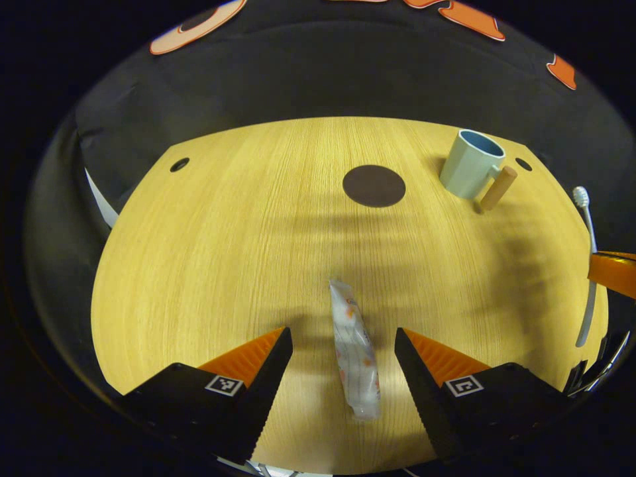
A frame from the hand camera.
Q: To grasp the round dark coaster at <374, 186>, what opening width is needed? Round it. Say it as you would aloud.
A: Nine centimetres
